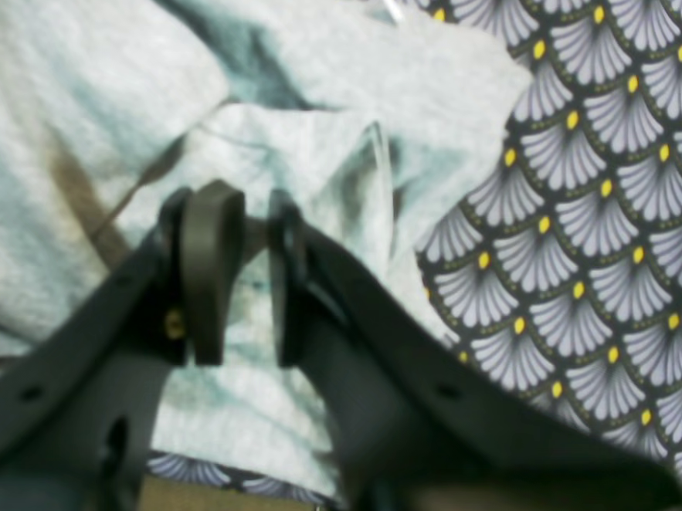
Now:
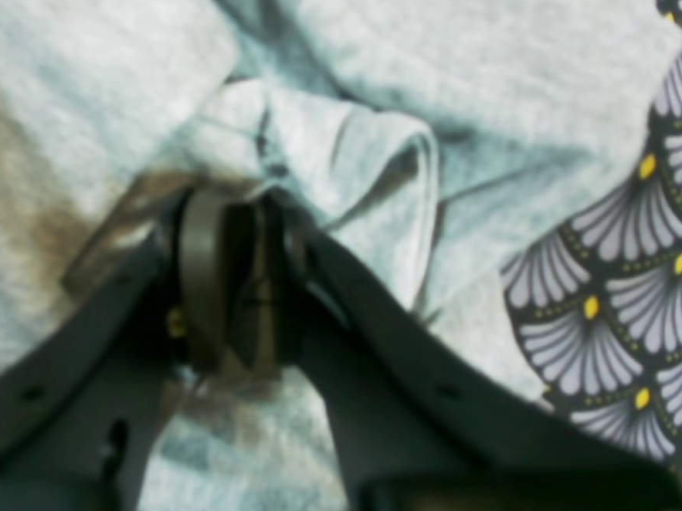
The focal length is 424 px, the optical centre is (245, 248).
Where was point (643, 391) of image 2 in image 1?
[519, 319]
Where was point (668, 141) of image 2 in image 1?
[524, 139]
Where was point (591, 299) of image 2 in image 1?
[483, 254]
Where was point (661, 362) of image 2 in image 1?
[535, 298]
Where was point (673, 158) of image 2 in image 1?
[528, 151]
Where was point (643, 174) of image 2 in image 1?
[508, 162]
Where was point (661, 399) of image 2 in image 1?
[534, 325]
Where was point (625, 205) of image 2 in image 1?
[500, 185]
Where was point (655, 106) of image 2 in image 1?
[513, 117]
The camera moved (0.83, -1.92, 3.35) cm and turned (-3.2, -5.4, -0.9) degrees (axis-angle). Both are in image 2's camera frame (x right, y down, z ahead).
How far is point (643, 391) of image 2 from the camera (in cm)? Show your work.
Same point in image 1: (519, 319)
Lens distortion: small
Corrected for the turn = (519, 319) rotated by (3.2, 5.4, 0.9) degrees = (576, 304)
Shift in y = 304 - 391 = -87 px
Pixels from centre = 304 - 248 = 56 px
Depth = (focal length * move down - pixels from centre * move ahead) / shift = (424 * (-1.92) - 56 * 3.35) / (-87) = (-814.08 - 187.6) / (-87) = -1001.68 / (-87) = 11.5 cm
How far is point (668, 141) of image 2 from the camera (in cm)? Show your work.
Same point in image 1: (524, 139)
Lens distortion: too large to triangulate
Depth by eye ≈ 10.9 cm
